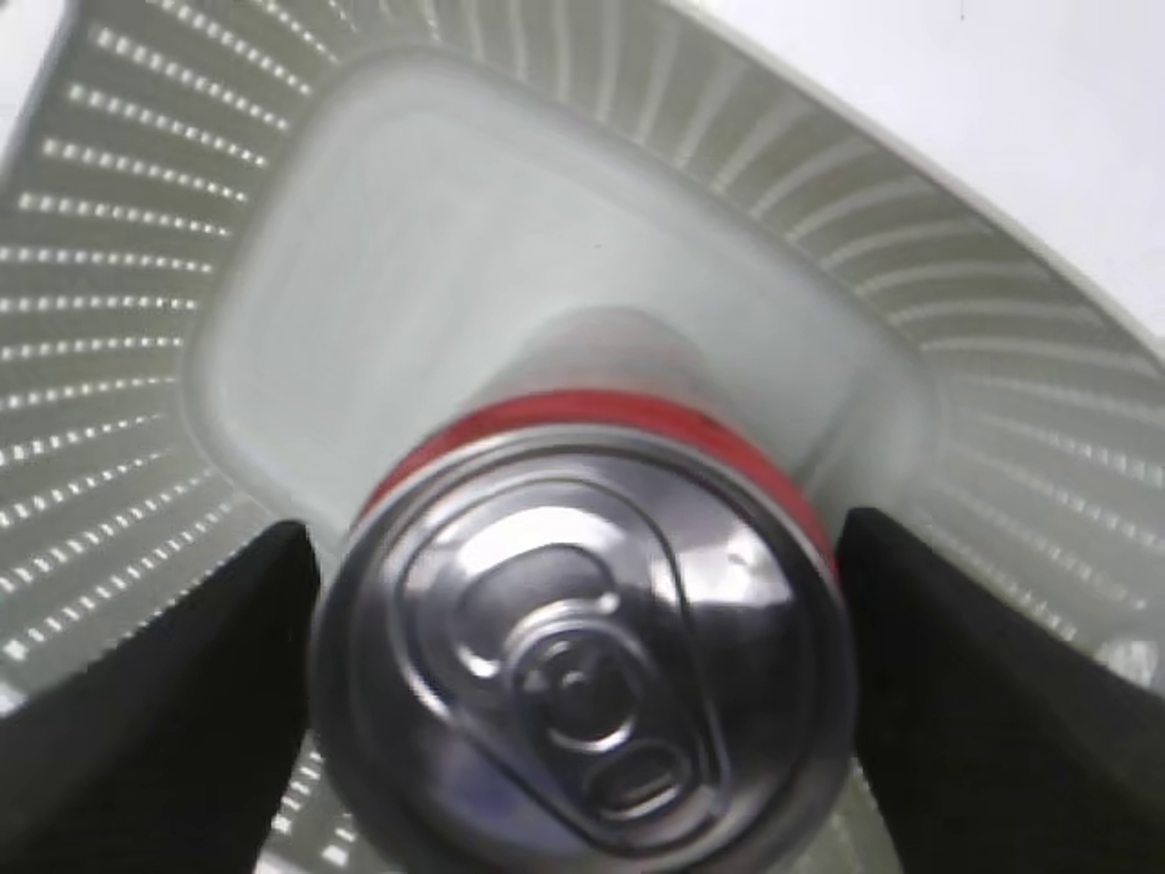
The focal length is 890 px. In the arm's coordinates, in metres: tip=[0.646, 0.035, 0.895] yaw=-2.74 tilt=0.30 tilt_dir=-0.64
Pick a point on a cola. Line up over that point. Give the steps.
Cola: pixel (583, 658)
Spot straight below the gripper: (577, 591)
Offset right in the picture ≈ 0.005 m
Offset up in the picture ≈ 0.006 m (measured parallel to the ground, though from here the point appears below the landing spot)
Picture right, in the arm's axes = (cos(yaw), sin(yaw)) = (cos(-2.74), sin(-2.74)) = (-0.920, -0.391)
Picture up, in the arm's axes = (-sin(yaw), cos(yaw)) = (0.391, -0.920)
Move = offset right × picture right + offset up × picture up = 0.005 × (-0.920, -0.391) + 0.006 × (0.391, -0.920) = (-0.002, -0.007) m
Goal = tip + move = (0.646, 0.035) + (-0.002, -0.007) = (0.644, 0.028) m
Length of the move = √((-0.002)² + (-0.007)²) = 0.007 m
Already lined up (within 0.02 m)? 0.007 < 0.02, so yes
